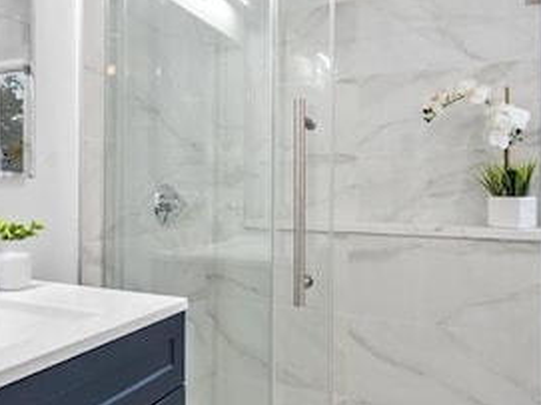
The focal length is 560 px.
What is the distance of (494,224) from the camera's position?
209 cm

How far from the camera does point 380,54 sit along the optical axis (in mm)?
2344

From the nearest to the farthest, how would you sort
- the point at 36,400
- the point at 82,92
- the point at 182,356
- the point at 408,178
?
the point at 36,400 < the point at 182,356 < the point at 82,92 < the point at 408,178

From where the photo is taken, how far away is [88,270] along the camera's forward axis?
1.62 metres

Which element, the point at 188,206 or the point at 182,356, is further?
the point at 188,206

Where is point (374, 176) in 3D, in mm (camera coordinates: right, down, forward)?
(393, -108, 2330)

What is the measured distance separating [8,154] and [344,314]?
1400mm

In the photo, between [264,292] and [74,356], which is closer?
[74,356]

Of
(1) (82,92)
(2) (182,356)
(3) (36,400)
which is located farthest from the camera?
(1) (82,92)

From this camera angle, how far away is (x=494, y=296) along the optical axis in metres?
2.03

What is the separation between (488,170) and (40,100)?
1.57 metres

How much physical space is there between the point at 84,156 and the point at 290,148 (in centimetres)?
61

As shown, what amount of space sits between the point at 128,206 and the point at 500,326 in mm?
1291

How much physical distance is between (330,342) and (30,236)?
0.89 meters

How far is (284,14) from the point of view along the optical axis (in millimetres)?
1582

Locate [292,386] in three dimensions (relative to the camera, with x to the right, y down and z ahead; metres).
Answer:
(0.05, 0.52, 1.65)

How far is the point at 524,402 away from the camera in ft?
6.60

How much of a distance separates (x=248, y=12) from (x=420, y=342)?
1298mm

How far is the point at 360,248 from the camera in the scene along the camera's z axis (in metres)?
2.19

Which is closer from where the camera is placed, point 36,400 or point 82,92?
point 36,400

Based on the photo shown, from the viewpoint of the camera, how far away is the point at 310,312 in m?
1.64

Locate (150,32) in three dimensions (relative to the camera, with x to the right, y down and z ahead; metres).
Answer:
(-0.38, -0.53, 1.68)

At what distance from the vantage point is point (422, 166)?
228cm
